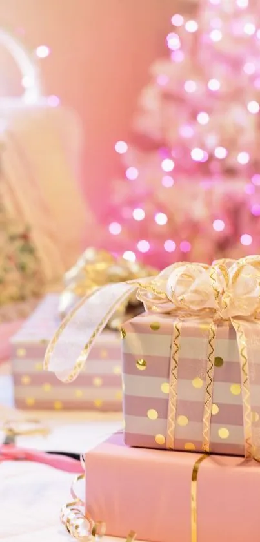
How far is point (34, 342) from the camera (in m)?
1.448
